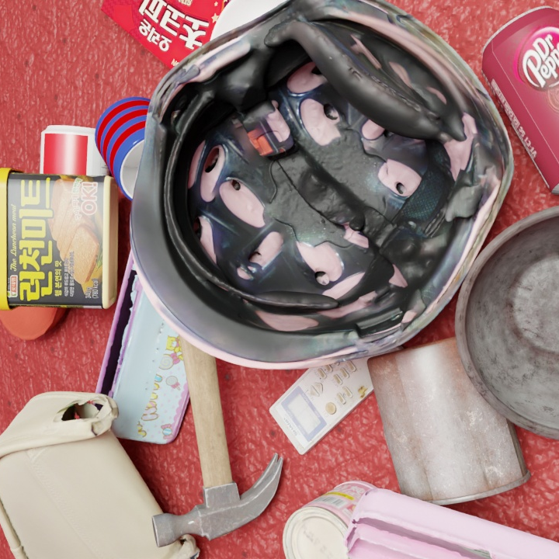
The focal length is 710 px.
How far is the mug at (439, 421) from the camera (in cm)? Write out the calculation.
Endpoints: (426, 344), (472, 500)
Physical size ~ 11.9 cm
Apparent size = sqrt((472 - 426)**2 + (500 - 344)**2) = 163 px
Depth = focal length * physical size / apparent size = 710 * 11.9 / 163 = 51.8 cm
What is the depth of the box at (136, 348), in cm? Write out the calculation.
Endpoints: (130, 254), (168, 443)
Physical size ~ 18.8 cm
Apparent size = sqrt((168 - 130)**2 + (443 - 254)**2) = 193 px
Depth = focal length * physical size / apparent size = 710 * 18.8 / 193 = 69.2 cm
